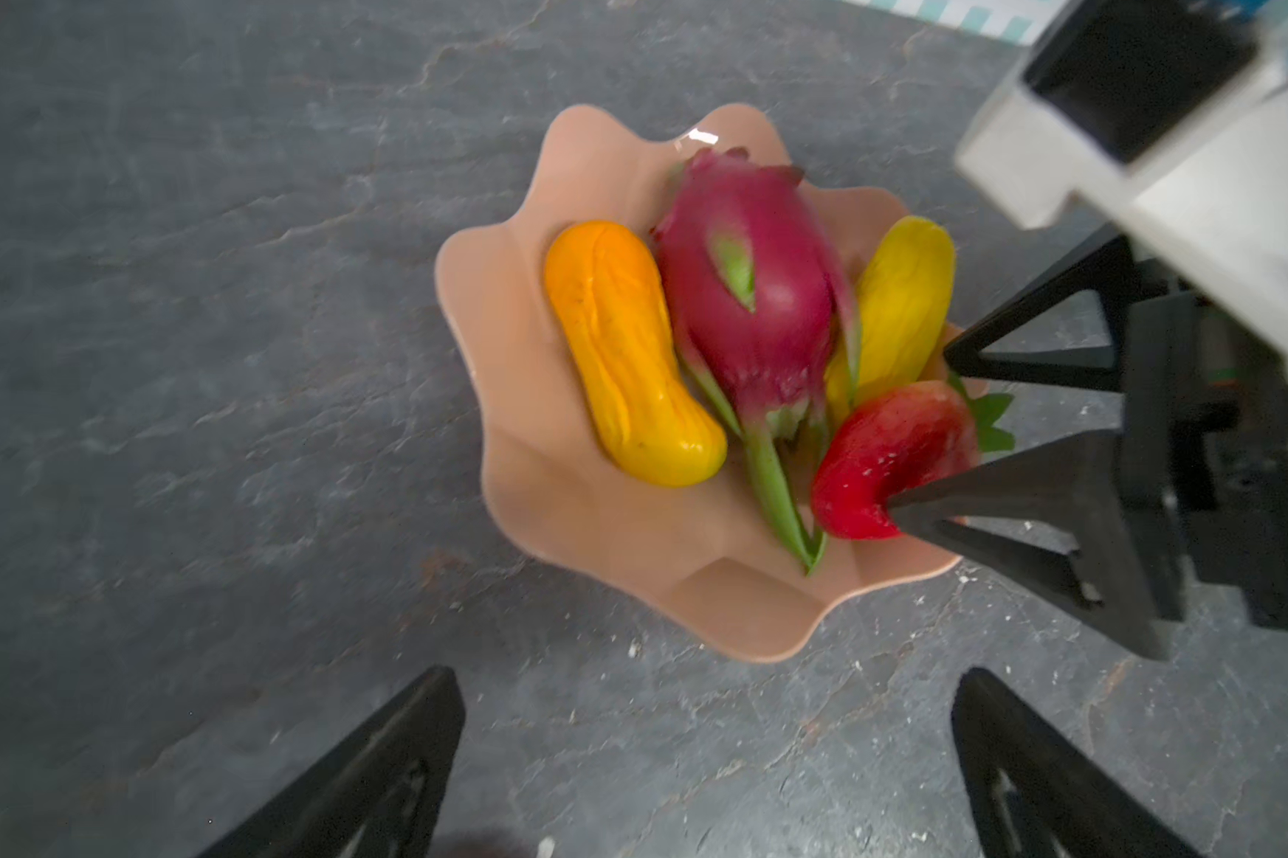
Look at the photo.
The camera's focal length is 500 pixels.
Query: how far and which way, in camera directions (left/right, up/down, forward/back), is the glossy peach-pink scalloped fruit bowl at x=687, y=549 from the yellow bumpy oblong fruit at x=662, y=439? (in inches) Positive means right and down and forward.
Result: (0.4, 1.8, 0.3)
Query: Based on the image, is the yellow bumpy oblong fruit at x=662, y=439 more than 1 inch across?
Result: Yes
